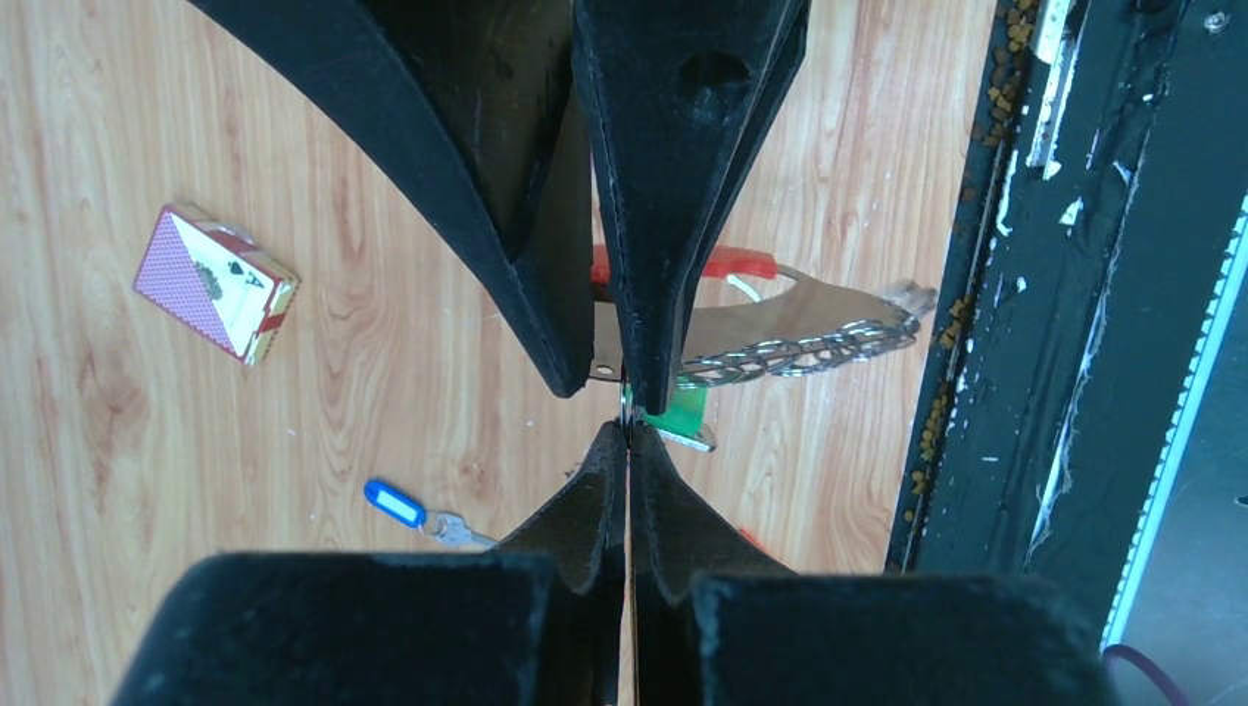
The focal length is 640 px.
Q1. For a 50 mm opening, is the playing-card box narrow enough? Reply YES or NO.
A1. NO

